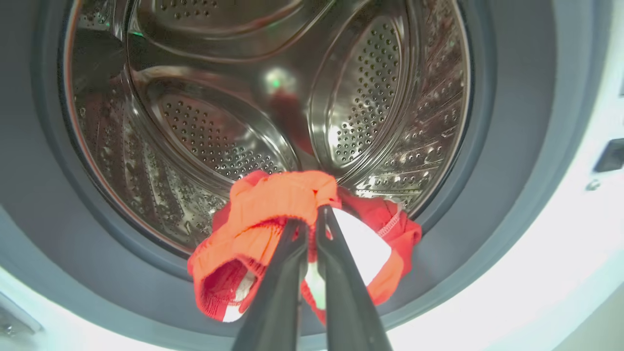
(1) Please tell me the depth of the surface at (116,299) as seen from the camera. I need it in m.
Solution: about 0.160 m
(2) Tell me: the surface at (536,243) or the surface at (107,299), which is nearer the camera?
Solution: the surface at (107,299)
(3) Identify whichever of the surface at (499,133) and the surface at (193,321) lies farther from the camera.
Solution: the surface at (193,321)
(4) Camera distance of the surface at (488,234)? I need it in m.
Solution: about 0.162 m
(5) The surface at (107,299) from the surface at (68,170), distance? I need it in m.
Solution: about 0.095 m
